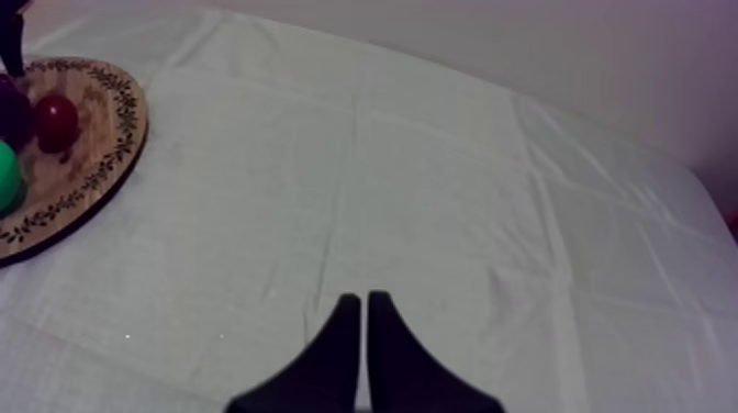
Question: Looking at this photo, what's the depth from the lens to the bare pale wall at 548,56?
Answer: roughly 57.2 cm

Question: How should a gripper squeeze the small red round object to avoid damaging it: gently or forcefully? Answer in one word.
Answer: Gently

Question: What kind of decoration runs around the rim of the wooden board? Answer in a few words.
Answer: A dark leafy vine pattern

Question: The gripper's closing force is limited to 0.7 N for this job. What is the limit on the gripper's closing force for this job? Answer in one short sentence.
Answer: The closing force is limited to 0.7 N.

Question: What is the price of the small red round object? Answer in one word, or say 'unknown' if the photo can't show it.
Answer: Unknown

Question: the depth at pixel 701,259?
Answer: roughly 46.2 cm

